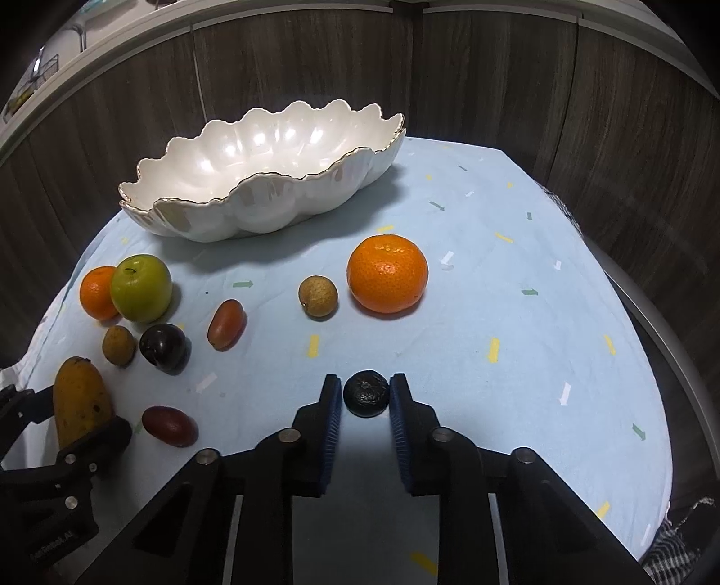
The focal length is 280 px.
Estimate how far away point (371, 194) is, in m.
0.241
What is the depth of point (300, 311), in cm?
15.7
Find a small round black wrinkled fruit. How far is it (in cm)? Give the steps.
Pixel: (366, 394)
Edge pixels: (366, 370), (366, 417)
Size in pixels = 417 - 370 = 47 px
Real size ≈ 2.1 cm
Depth = focal length · real size / size in pixels = 280 · 2.1 / 47 = 12.5 cm
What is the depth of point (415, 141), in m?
0.350
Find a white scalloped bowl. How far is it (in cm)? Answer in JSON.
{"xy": [298, 181], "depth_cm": 14.4}
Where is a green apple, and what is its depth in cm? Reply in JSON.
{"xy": [141, 285], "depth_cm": 12.9}
